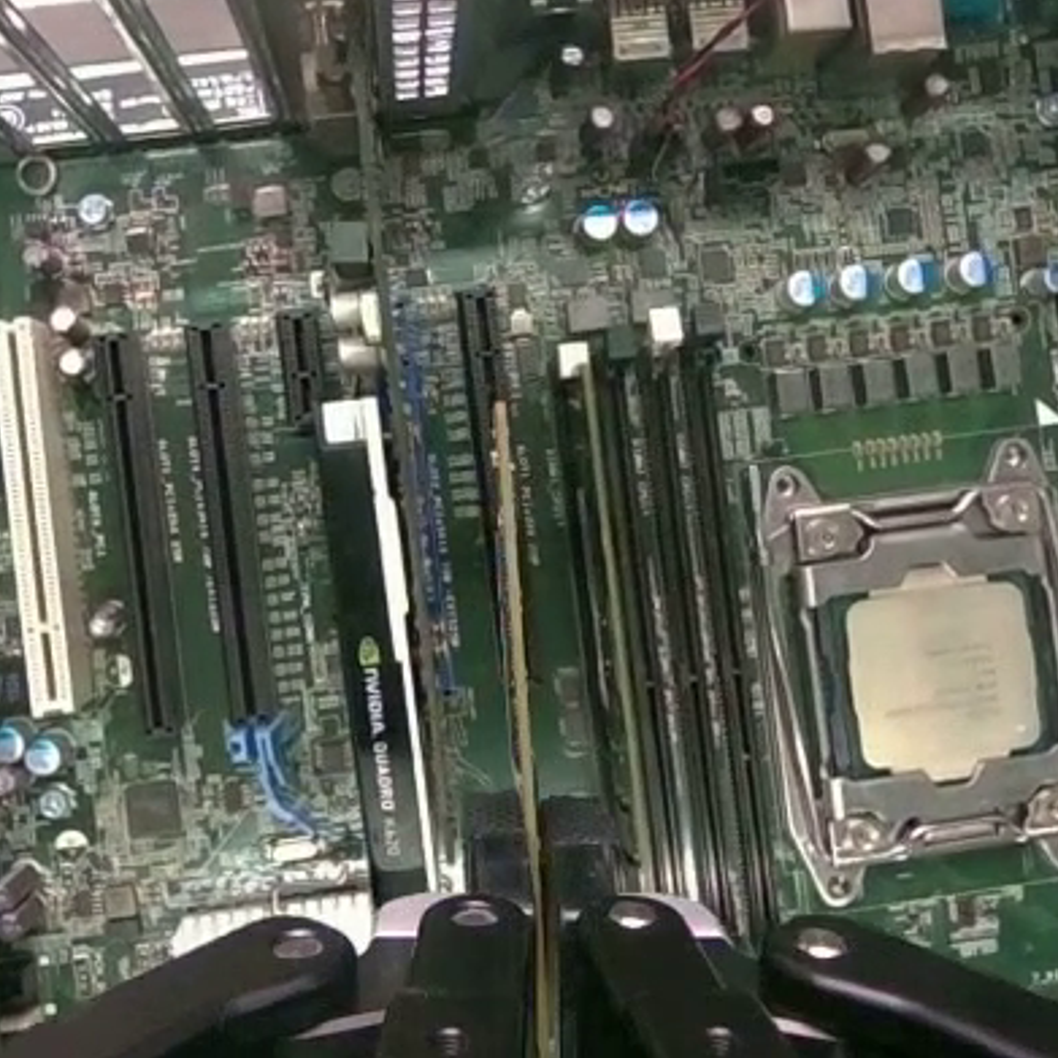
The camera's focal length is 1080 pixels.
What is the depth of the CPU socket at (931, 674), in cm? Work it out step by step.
Actual size ≈ 8.4 cm
Endpoints: (903, 493), (960, 851)
Apparent size = √((960 - 903)² + (851 - 493)²) = 363 px
Depth = focal length · actual size / apparent size = 1080 · 8.4 / 363 = 25.0 cm
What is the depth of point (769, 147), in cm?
25.5
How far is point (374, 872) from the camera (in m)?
0.178
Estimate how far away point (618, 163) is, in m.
0.253
